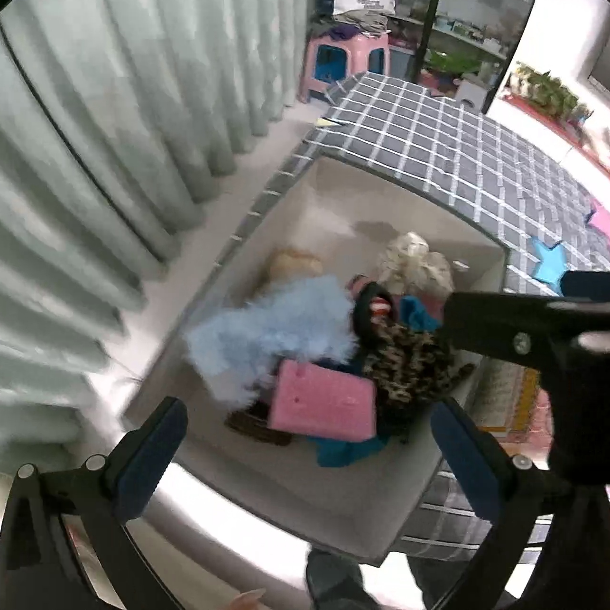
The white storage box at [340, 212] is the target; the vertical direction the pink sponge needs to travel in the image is up.
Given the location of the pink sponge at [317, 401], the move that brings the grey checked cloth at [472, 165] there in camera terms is 10.4 inches left, 12.0 inches down and 7.5 inches back.
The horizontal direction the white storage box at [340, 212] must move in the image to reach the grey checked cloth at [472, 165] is right.
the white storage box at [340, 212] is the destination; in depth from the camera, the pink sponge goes farther
